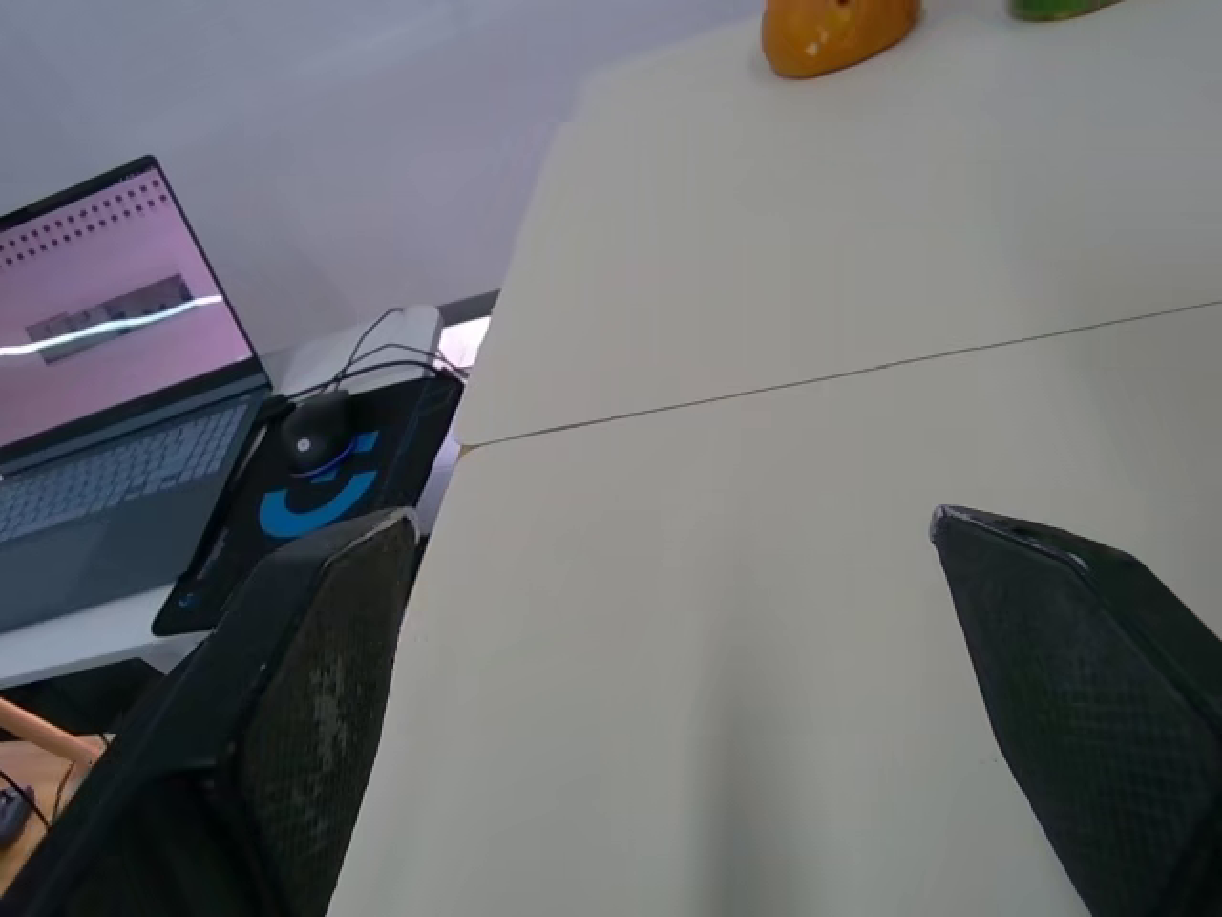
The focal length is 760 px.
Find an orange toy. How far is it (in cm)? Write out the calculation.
Pixel: (841, 29)
Edges: (760, 40), (902, 40)
Size in the image = 902 - 760 = 142 px
Physical size ~ 7.8 cm
Depth = focal length * physical size / size in the image = 760 * 7.8 / 142 = 41.7 cm
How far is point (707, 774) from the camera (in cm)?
17.4
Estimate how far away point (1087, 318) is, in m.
0.230
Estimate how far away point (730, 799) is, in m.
0.168
